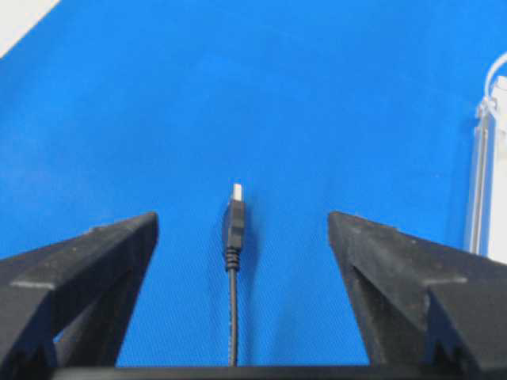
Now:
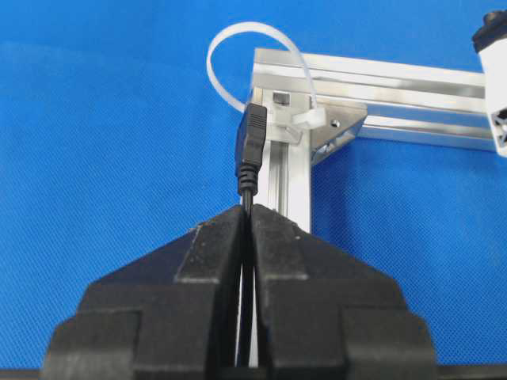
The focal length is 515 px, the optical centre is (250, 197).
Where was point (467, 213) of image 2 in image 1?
out of view
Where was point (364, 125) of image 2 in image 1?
out of view
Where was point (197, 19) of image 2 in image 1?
[435, 47]
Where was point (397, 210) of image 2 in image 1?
out of view
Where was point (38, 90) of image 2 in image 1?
[307, 74]
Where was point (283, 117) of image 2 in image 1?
out of view
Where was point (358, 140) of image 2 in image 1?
out of view
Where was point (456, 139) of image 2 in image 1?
out of view
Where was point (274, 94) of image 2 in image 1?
out of view
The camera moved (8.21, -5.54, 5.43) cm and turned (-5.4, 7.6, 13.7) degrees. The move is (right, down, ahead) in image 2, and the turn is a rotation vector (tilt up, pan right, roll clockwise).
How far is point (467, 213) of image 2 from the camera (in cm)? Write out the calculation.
In image 1: out of view, so can't triangulate
Depth by eye ≈ 25.6 cm
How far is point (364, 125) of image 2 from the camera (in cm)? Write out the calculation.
In image 1: out of view, so can't triangulate
Depth by eye ≈ 26.4 cm
